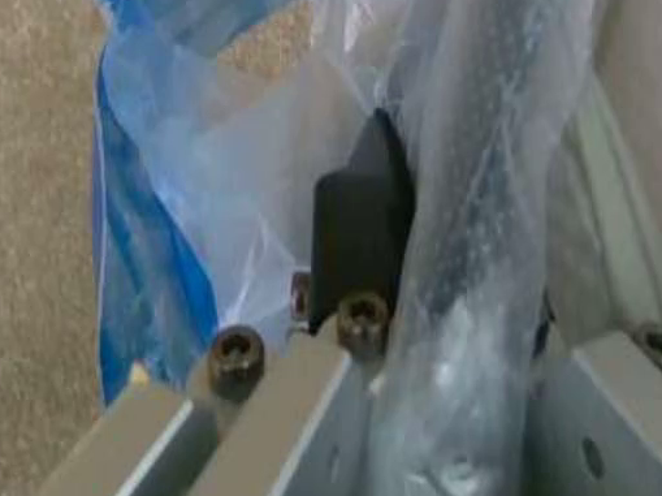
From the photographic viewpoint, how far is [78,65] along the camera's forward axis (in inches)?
15.75

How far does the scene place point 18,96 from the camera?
15.38 inches

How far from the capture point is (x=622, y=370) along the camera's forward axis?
3.37 inches

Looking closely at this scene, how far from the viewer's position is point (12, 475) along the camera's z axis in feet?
1.185

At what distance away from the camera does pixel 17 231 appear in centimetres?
38.0

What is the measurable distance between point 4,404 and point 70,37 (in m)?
0.172

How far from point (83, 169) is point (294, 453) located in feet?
1.149

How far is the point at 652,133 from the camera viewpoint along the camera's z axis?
4.75 inches

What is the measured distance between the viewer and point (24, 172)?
15.17 inches

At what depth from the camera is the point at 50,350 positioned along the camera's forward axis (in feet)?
1.230

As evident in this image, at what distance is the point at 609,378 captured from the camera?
84mm

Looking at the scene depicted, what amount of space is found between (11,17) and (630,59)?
0.388 meters

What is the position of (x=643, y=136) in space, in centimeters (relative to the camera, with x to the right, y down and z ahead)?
(6.2, -1.7, 12.3)

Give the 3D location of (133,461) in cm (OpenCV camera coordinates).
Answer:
(-2.4, 1.9, 8.0)

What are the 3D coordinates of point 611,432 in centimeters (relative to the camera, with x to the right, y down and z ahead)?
(3.6, 1.8, 8.2)
